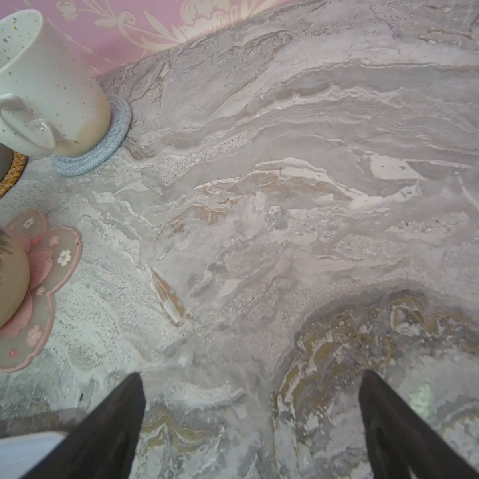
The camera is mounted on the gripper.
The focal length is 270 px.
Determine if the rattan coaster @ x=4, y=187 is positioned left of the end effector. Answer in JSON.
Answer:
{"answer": true}
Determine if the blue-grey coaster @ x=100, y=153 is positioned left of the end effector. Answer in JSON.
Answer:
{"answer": true}
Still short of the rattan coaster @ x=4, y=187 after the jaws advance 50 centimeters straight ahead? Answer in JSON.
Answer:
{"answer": false}
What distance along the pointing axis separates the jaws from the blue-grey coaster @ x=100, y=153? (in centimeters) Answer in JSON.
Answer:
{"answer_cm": 23.3}
